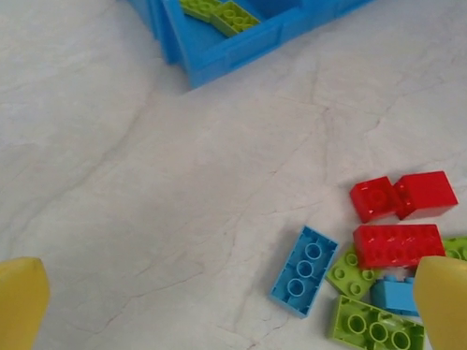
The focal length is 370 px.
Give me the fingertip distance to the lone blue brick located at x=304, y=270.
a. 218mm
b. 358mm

a. 218mm

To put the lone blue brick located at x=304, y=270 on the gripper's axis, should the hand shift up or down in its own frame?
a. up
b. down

b. down

